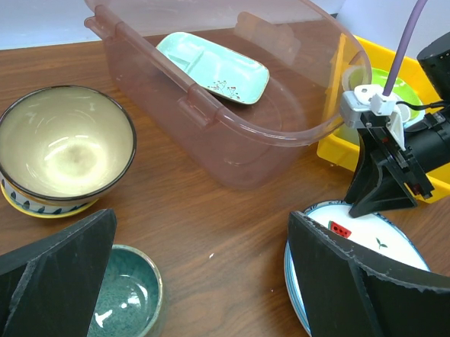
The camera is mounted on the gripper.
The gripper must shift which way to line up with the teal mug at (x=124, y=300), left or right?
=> left
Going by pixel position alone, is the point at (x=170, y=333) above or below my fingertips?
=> below
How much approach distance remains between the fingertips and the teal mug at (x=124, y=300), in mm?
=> approximately 28 mm
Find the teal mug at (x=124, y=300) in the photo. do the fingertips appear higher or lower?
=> higher
